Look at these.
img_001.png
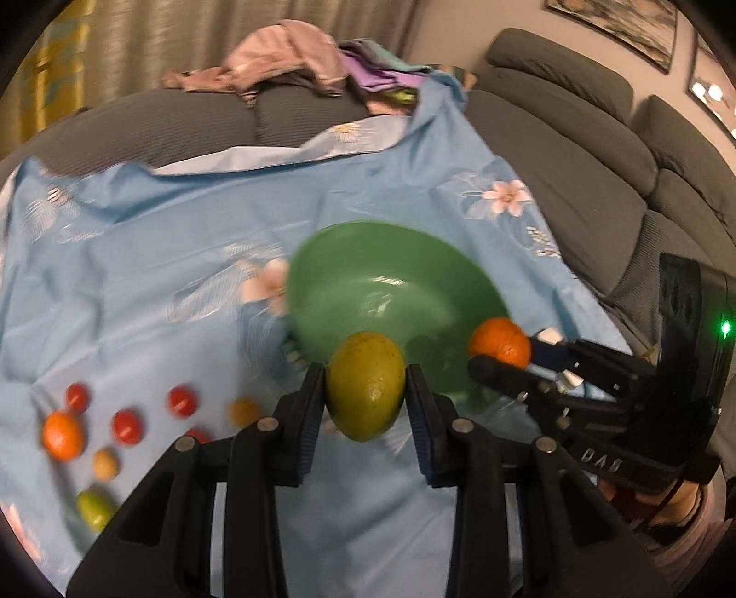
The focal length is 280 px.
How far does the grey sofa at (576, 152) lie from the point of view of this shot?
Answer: around 22.8 inches
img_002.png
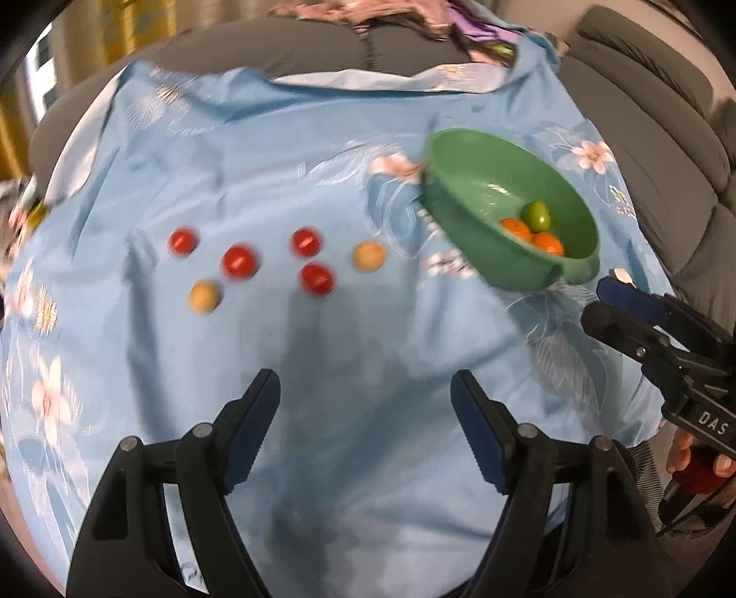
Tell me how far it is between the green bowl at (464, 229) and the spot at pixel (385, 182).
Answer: around 4.0 inches
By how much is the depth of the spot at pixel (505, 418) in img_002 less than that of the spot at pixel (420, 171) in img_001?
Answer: 20.8 inches
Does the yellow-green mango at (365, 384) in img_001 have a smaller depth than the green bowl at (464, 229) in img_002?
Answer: yes
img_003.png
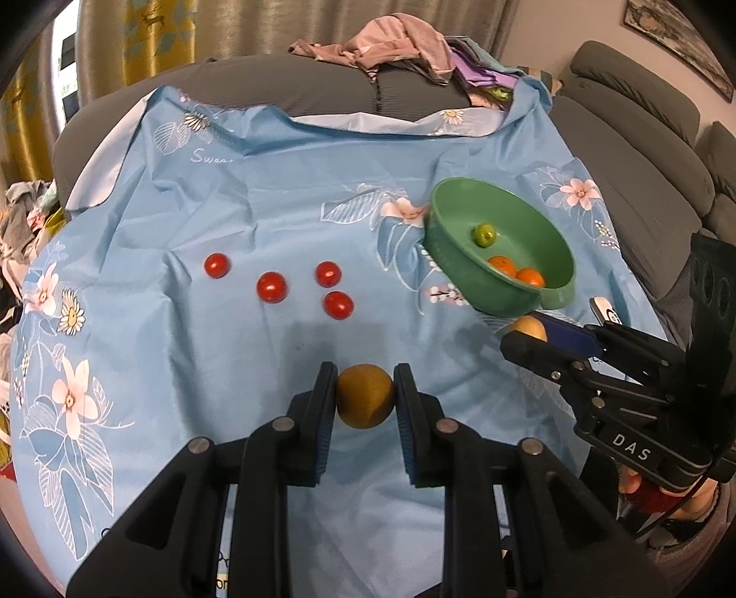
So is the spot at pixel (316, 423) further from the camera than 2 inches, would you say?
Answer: yes
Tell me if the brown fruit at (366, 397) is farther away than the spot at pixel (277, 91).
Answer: no
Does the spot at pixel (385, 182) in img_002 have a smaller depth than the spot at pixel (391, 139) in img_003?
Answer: yes
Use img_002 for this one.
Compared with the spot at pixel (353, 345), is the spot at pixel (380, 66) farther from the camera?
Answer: yes
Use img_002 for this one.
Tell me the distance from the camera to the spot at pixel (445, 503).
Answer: around 5.9 inches
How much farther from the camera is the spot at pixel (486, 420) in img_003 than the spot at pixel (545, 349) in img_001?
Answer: 2.2 inches
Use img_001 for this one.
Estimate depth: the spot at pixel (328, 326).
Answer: around 10.9 inches
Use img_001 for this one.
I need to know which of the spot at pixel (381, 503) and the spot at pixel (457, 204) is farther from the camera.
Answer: the spot at pixel (457, 204)
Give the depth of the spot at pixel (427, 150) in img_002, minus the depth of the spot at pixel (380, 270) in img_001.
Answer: -3.9 inches
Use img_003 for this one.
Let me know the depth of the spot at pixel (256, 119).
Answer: around 16.0 inches
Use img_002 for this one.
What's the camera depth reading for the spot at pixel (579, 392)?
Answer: around 7.9 inches
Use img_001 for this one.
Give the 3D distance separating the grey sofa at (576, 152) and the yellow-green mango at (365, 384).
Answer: around 35.8 inches
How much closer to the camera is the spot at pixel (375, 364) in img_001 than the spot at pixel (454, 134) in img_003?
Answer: 18.4 inches
